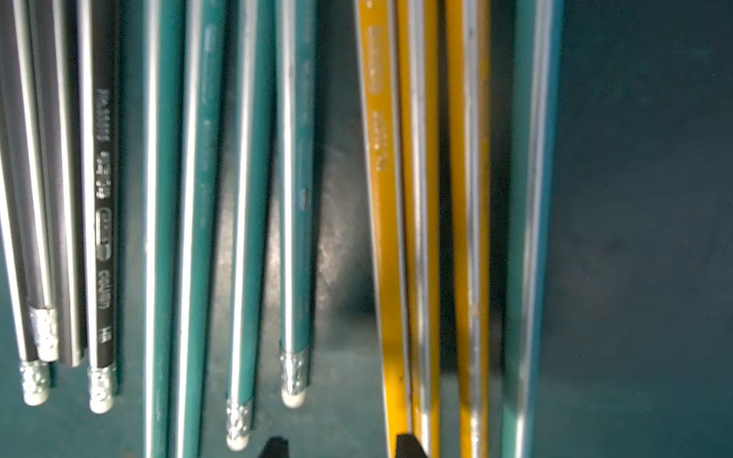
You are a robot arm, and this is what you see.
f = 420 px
> How far is the spot at (616, 45) from where the picture was taken?
Estimated at 77 millimetres.
> How far is the spot at (592, 445) from where the picture was taken?
Estimated at 110 millimetres.
> How far is the spot at (652, 246) from where the picture was taken?
Estimated at 89 millimetres.
